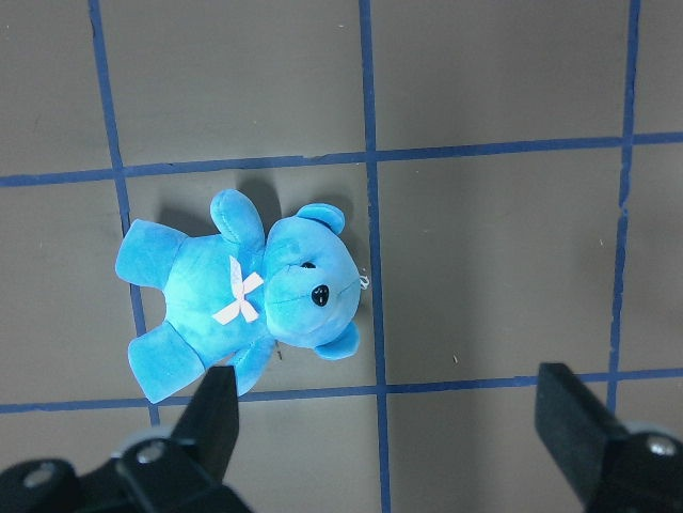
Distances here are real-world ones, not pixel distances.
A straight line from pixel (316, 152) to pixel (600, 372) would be 35 cm long.
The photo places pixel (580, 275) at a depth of 48 cm.
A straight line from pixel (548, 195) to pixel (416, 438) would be 27 cm long.
